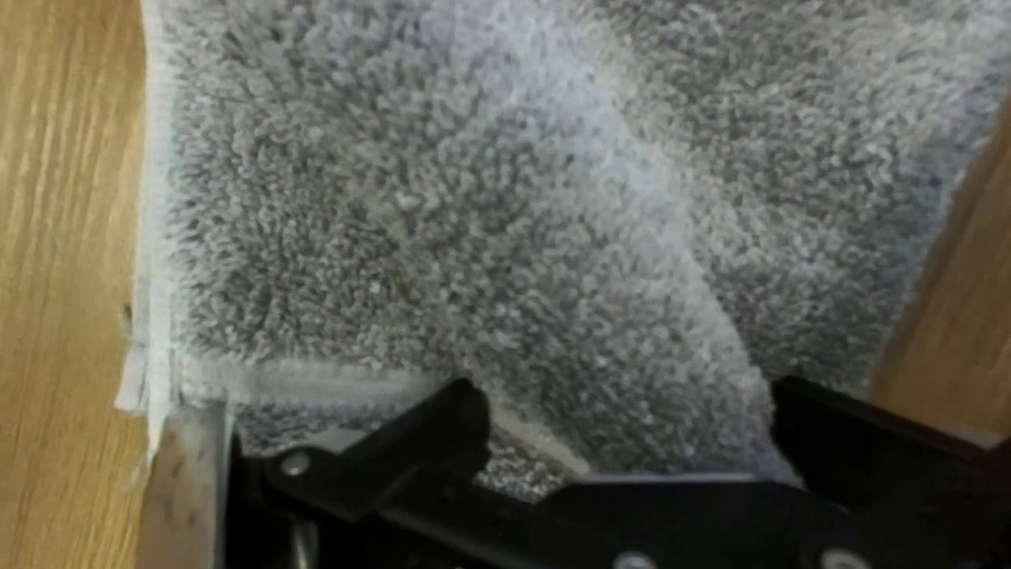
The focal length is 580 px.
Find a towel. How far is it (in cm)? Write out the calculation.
Location: (441, 205)
Edge pixels: (139, 249), (929, 249)
Apparent size = 929 − 139 = 790 px
Actual size ≈ 17.5 cm
Distance from the camera = focal length × actual size / apparent size = 580 × 17.5 / 790 = 12.8 cm
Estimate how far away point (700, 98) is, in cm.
12.3
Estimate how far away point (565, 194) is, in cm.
11.5
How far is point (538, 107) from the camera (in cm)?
11.3
